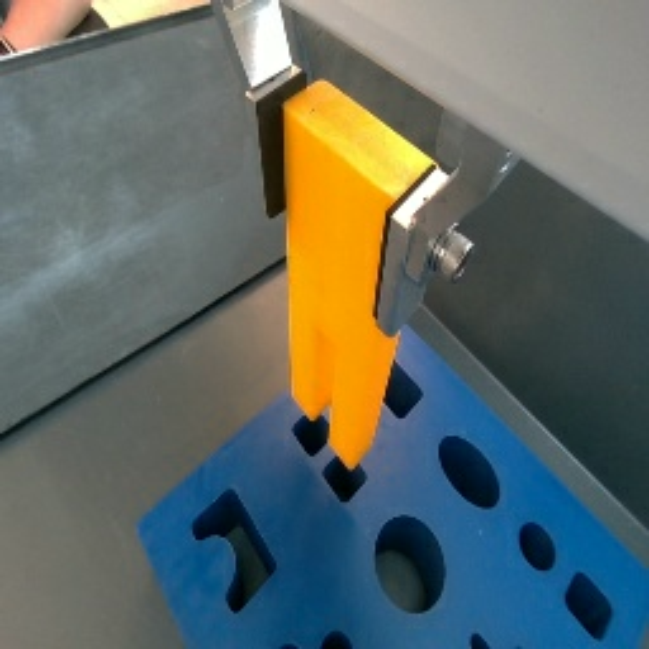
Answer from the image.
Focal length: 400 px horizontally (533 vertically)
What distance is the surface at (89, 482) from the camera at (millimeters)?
It's roughly 305 mm from the lens.
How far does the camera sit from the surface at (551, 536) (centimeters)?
Estimated at 24.9 cm.
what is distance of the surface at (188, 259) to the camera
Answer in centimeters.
Estimated at 38.7 cm.
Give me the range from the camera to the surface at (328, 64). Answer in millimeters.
Looks like 441 mm.
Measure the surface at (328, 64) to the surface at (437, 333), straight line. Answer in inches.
It comes to 10.0 in.
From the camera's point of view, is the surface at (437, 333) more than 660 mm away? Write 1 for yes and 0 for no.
0
